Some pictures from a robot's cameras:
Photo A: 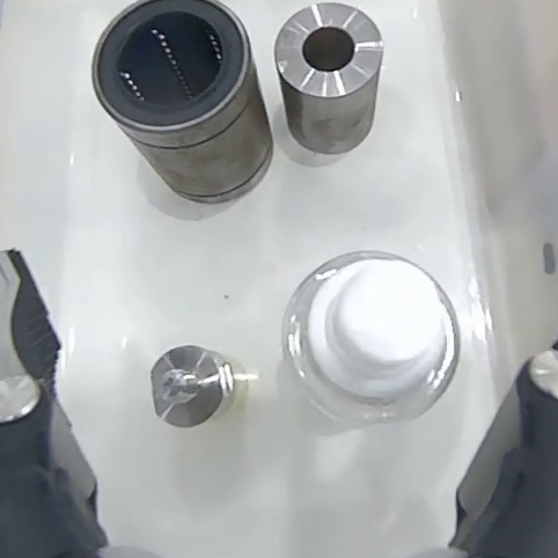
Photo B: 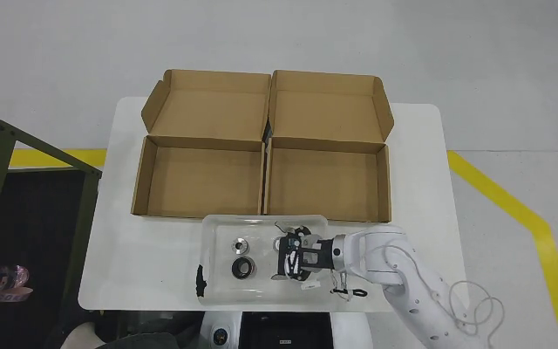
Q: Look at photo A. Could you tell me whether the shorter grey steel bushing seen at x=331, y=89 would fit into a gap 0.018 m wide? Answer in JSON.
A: {"value": false}
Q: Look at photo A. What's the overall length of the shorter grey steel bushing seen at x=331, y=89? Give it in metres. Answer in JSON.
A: {"value_m": 0.059}
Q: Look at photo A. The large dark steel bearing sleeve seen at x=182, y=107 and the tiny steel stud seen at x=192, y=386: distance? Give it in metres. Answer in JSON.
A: {"value_m": 0.085}
